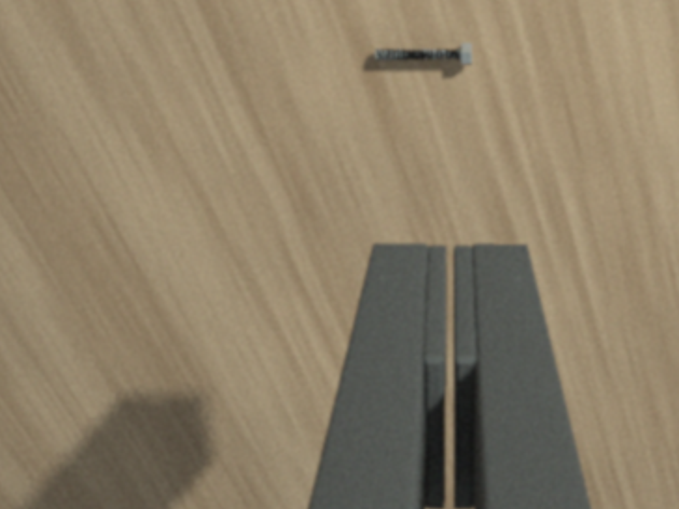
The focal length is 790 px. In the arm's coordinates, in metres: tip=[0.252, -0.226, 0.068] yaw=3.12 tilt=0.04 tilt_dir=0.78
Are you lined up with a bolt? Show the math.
Bolt: at (426, 55)
Where the gripper would land: (461, 92)
Gap right in the image ≈ -0.007 m
Gap up in the image ≈ 0.011 m
Image right, in the arm's axes = (cos(yaw), sin(yaw)) = (cos(3.12), sin(3.12)) = (-1.000, 0.022)
Image up, in the arm's axes = (-sin(yaw), cos(yaw)) = (-0.022, -1.000)
Move = gap right * image right + gap up * image up = -0.007 * (-1.000, 0.022) + 0.011 * (-0.022, -1.000) = (0.007, -0.011) m
Target = tip + move = (0.252, -0.226) + (0.007, -0.011) = (0.259, -0.237) m
Distance to move = sqrt(0.007^2 + (-0.011)^2) = 0.013 m
Lined up (within 0.02 m)? 0.013 < 0.02, so yes
